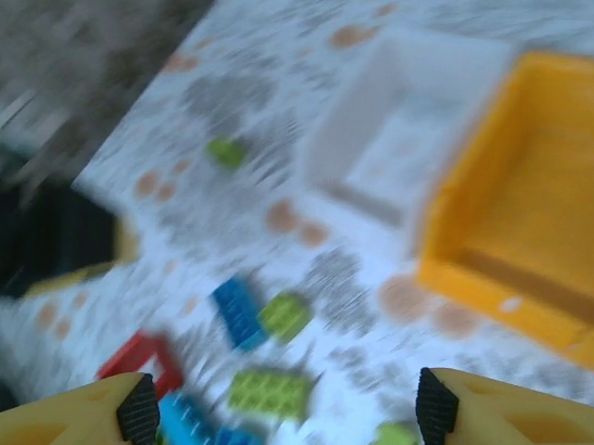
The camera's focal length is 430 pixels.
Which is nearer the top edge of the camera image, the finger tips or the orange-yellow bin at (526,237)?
the orange-yellow bin at (526,237)
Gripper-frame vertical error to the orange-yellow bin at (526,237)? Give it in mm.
down by 69
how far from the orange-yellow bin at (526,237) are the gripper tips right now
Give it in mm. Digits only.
292
